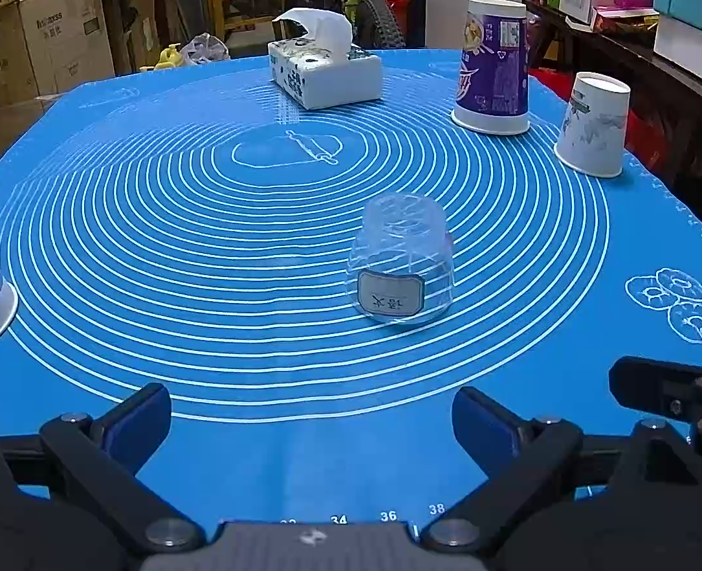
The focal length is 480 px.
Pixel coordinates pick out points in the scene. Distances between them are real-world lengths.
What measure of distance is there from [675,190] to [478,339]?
729mm

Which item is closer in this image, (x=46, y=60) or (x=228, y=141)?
(x=228, y=141)

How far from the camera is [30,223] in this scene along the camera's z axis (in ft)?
1.081

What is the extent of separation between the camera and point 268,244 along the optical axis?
304 millimetres

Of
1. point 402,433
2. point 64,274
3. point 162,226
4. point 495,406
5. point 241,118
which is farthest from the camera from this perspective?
point 241,118

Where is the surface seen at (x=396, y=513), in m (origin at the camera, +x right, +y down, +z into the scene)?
(0.019, 0.089, 0.174)

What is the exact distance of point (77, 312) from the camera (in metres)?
0.255

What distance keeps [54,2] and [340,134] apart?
0.973 meters

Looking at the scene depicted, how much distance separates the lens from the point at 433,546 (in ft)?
0.194

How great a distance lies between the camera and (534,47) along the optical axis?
1.225 metres

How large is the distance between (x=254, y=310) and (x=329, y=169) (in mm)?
162

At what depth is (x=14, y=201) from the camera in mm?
360

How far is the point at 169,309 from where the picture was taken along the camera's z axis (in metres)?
0.258

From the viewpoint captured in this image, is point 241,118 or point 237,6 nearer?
point 241,118

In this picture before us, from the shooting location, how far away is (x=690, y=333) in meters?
0.238

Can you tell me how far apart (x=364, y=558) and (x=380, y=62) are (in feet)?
1.615

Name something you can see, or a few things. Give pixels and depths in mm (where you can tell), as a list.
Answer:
- blue mat [248,254]: 296 mm
- clear plastic cup [400,268]
- tissue box [323,70]: 448 mm

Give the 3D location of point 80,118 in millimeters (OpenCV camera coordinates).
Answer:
(-332, -207, 506)
